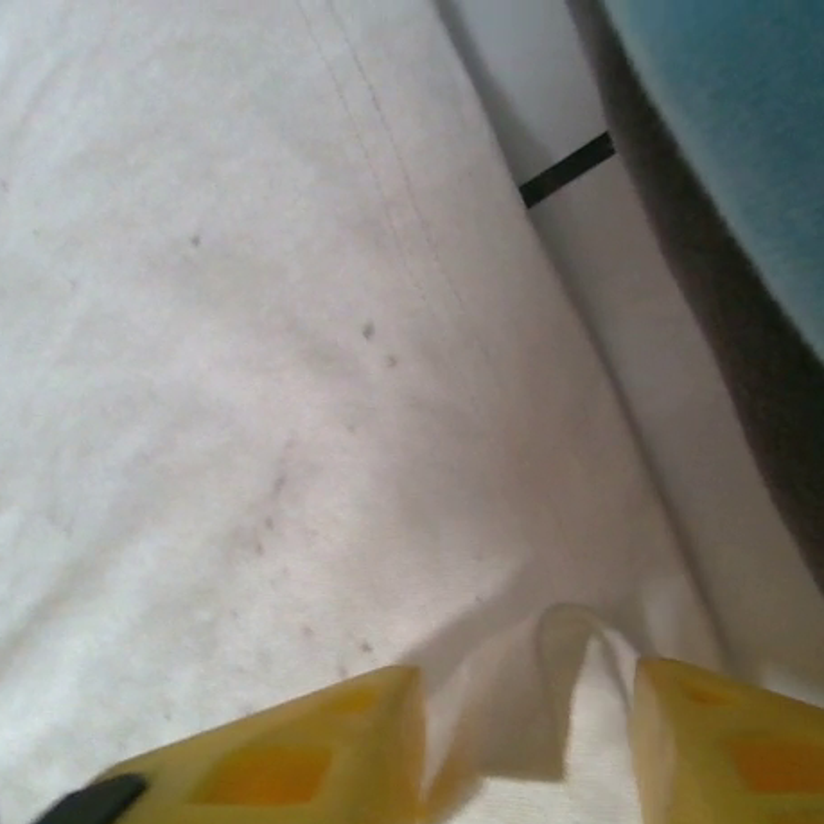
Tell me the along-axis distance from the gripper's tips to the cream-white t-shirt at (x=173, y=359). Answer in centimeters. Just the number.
7.7
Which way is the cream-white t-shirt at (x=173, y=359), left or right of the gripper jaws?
left
